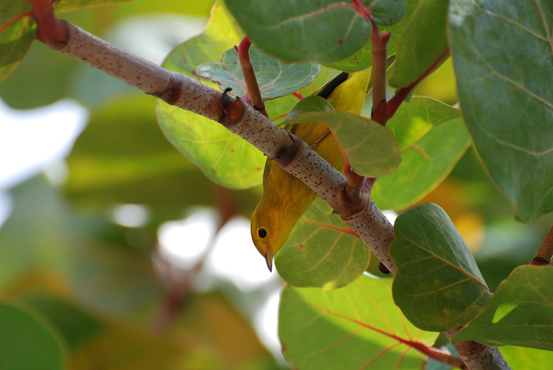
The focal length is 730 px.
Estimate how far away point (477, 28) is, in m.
0.311
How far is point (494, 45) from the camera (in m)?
0.316
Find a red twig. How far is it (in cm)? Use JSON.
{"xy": [379, 73], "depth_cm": 32.4}
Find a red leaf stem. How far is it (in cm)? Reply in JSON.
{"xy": [250, 75], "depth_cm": 34.8}
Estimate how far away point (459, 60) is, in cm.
30.5
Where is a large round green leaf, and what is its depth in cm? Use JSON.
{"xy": [435, 271], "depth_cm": 36.6}
